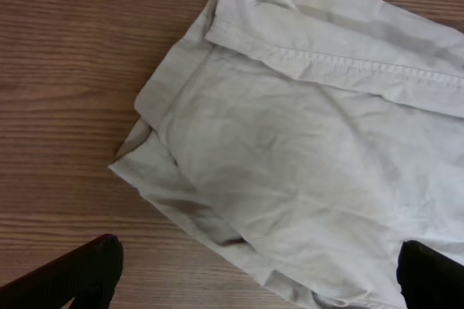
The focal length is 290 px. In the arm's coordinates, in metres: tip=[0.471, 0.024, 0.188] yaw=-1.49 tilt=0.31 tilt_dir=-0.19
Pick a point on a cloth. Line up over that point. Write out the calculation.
Cloth: at (337, 139)
Spot straight below the gripper: (243, 152)
Gap right in the picture ≈ 0.093 m
Gap up in the picture ≈ 0.014 m
Picture right, in the arm's axes = (cos(yaw), sin(yaw)) = (cos(-1.49), sin(-1.49)) = (0.081, -0.997)
Picture up, in the arm's axes = (-sin(yaw), cos(yaw)) = (0.997, 0.081)
Move = gap right · picture right + gap up · picture up = 0.093 · (0.081, -0.997) + 0.014 · (0.997, 0.081) = (0.021, -0.092) m
Target = tip + move = (0.471, 0.024) + (0.021, -0.092) = (0.492, -0.068) m
Length of the move = √(0.021² + (-0.092)²) = 0.094 m
Lined up to begin with (within 0.02 m)? 0.094 ≥ 0.02, so no
